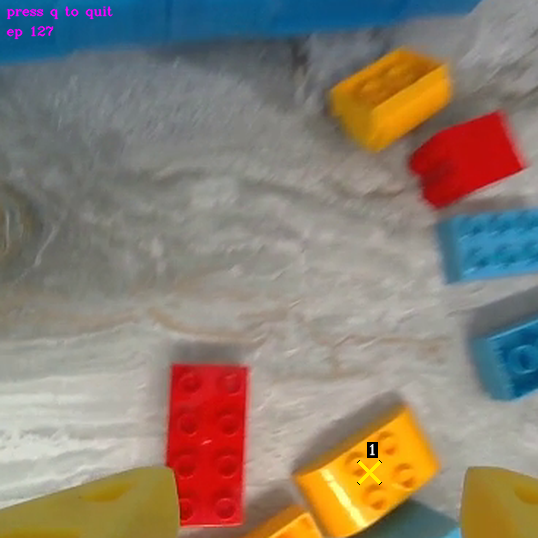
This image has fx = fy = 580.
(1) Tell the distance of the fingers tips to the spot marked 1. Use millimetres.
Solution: 158mm
